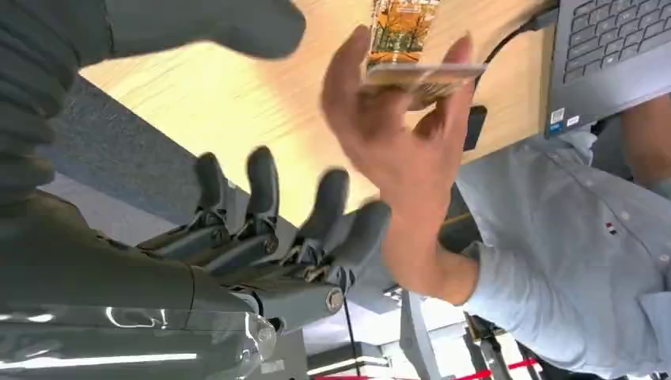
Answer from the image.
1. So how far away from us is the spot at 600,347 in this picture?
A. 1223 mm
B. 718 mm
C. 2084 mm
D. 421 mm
D
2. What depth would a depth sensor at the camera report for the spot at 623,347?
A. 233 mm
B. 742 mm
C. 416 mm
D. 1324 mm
C
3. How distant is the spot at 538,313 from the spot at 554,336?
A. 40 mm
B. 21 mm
A
